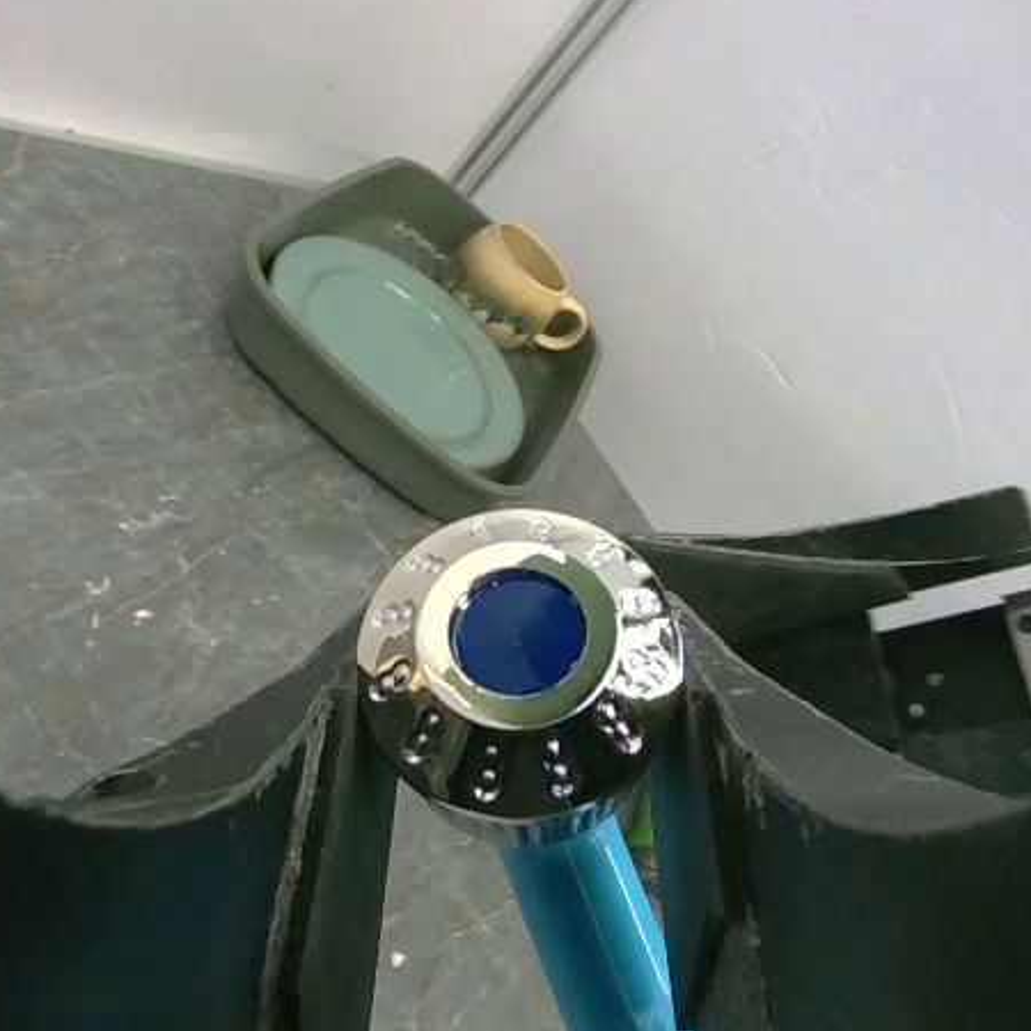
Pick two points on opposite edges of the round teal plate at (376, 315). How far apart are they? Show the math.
Real span ≈ 21.9 cm
Opposite edges: (304, 239), (515, 449)
Span in the image = sqrt((515 - 304)^2 + (449 - 239)^2) = 298 px
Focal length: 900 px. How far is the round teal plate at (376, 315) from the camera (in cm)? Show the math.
Distance from the camera = focal length * real span / span in the image = 900 * 21.9 / 298 = 66.1 cm
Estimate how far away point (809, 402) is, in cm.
78.8
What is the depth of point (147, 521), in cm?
46.5
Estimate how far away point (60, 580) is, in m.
0.414
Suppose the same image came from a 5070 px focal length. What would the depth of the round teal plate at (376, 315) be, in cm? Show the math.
Distance from the camera = focal length * real span / span in the image = 5070 * 21.9 / 298 = 372.6 cm
